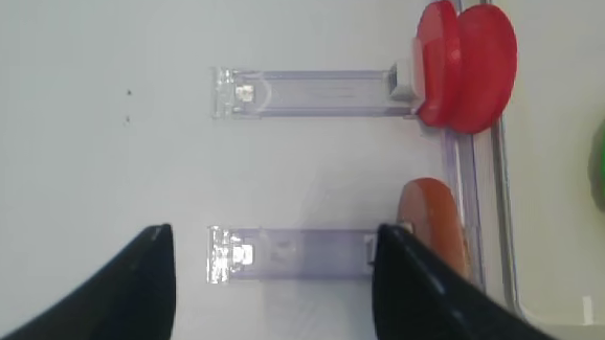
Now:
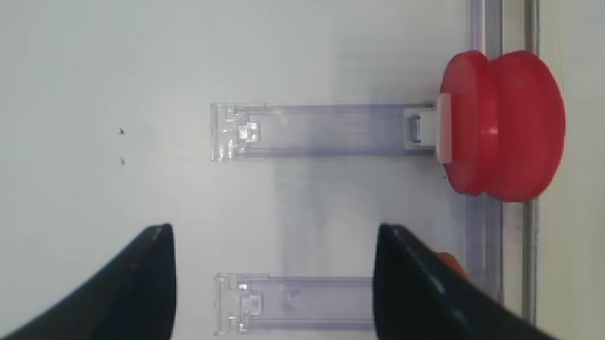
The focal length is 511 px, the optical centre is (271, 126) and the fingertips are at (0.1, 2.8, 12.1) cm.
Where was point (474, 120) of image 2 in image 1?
[442, 60]
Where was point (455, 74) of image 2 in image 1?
[426, 23]
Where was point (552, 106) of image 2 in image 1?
[507, 42]
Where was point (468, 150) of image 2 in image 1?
[437, 87]
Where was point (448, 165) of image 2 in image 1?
[421, 107]
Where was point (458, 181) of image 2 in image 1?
[430, 116]
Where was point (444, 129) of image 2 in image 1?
[417, 70]
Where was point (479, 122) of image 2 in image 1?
[446, 60]
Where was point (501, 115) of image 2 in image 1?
[465, 55]
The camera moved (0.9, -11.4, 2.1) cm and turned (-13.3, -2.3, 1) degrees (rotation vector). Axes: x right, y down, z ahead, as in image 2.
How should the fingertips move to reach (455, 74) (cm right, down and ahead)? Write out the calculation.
In image 1: (426, 23)
Lens distortion: small
Without the rotation = (426, 23) rotated by (13.3, 2.3, -1) degrees = (459, -115)
Disparity in y = -115 - 74 = -189 px
Pixels from centre = -115 - 126 = -241 px
Depth = (focal length * move down - pixels from centre * move ahead) / disparity = (511 * (-11.4) - (-241) * 2.1) / (-189) = (-5825.4 - (-506.1)) / (-189) = -5319.3 / (-189) = 28.1 cm
Right of the camera = (x - centre x) * depth / focal length = (455 - 271) * 28.1 / 511 = 10.1 cm
Down from the camera = (y - centre y) * depth / focal length = (74 - 126) * 28.1 / 511 = -2.9 cm
From the fingertips = (right, down, depth) - fingertips = (10.1, -2.9, 28.1) - (0.1, 2.8, 12.1) = (10.0, -5.7, 16.0) cm
Between the fingers? no
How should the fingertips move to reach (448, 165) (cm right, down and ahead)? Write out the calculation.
In image 1: (421, 107)
Lens distortion: small
Without the rotation = (421, 107) rotated by (13.3, 2.3, -1) degrees = (448, -19)
Disparity in y = -19 - 165 = -184 px
Pixels from centre = -19 - 126 = -145 px
Depth = (focal length * move down - pixels from centre * move ahead) / disparity = (511 * (-11.4) - (-145) * 2.1) / (-184) = (-5825.4 - (-304.5)) / (-184) = -5520.9 / (-184) = 30.0 cm
Right of the camera = (x - centre x) * depth / focal length = (448 - 271) * 30.0 / 511 = 10.4 cm
Down from the camera = (y - centre y) * depth / focal length = (165 - 126) * 30.0 / 511 = 2.3 cm
From the fingertips = (right, down, depth) - fingertips = (10.4, 2.3, 30.0) - (0.1, 2.8, 12.1) = (10.3, -0.5, 17.9) cm
Between the fingers? no
